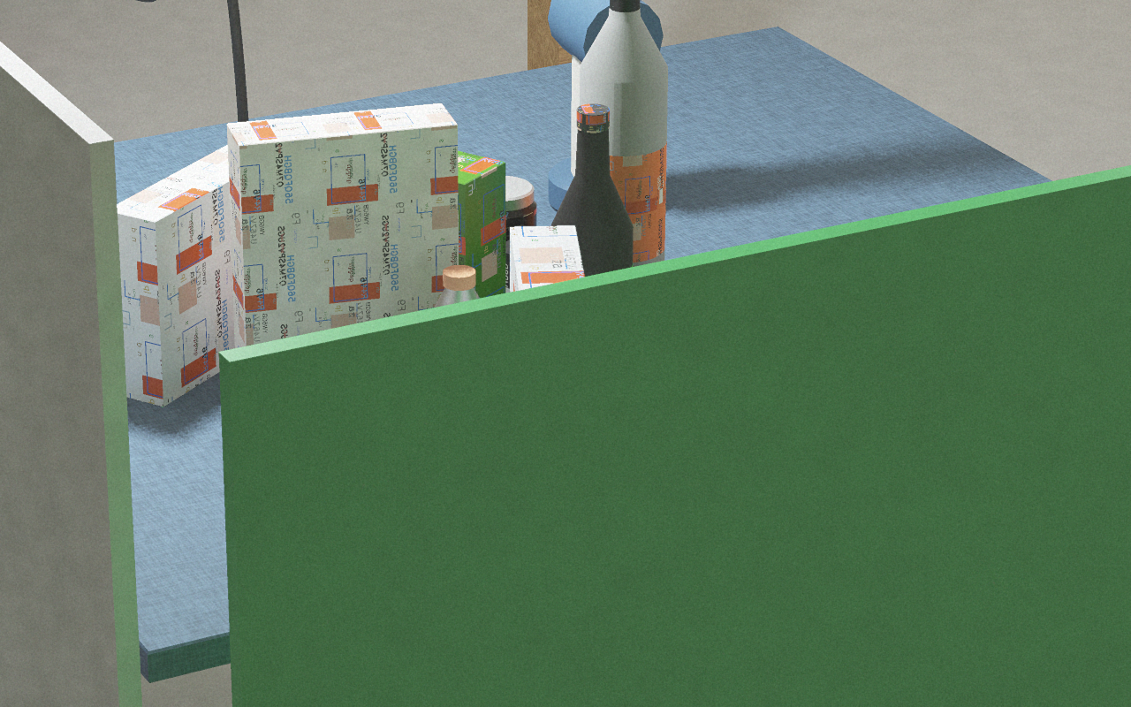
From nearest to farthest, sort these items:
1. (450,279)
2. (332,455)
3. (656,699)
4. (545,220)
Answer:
(332,455), (656,699), (450,279), (545,220)

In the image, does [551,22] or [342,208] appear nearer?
[342,208]

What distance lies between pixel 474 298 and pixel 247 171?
23.7 cm

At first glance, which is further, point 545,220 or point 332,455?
point 545,220

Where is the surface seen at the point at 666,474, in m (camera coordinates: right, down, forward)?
(0.080, 0.096, 2.808)

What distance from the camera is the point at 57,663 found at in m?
3.033

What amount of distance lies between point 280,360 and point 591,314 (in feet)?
0.853

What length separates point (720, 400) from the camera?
2.806m

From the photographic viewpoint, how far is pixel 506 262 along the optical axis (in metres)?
3.498

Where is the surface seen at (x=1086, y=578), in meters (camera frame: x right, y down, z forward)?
(0.452, 0.195, 3.071)

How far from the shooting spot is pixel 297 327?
3279 millimetres

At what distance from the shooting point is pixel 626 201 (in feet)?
11.590

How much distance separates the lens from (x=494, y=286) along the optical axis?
3.430 m

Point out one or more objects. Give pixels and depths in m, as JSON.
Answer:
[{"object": "box", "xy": [340, 218], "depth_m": 3.247}]

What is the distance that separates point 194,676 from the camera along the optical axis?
4467 millimetres

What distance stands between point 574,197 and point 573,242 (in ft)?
0.395

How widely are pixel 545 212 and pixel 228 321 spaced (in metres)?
0.504

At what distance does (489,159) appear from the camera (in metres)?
3.400
